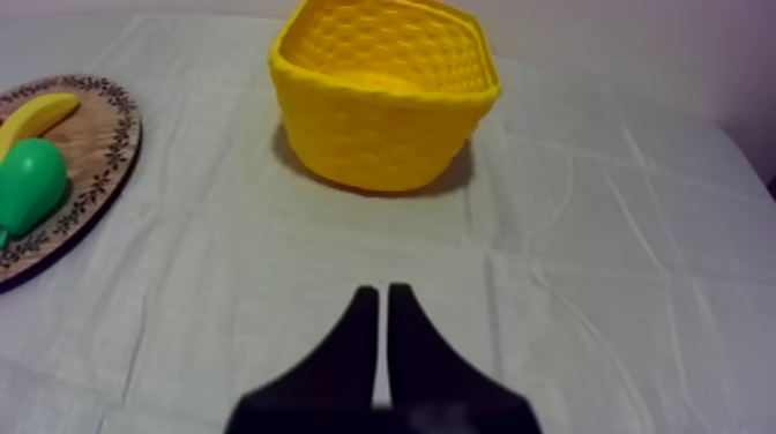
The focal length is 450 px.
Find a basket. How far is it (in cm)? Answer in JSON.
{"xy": [387, 97], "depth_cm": 29.4}
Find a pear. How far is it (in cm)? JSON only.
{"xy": [28, 185], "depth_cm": 25.6}
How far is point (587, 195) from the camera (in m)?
0.435
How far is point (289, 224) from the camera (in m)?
0.338
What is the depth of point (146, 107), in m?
0.402
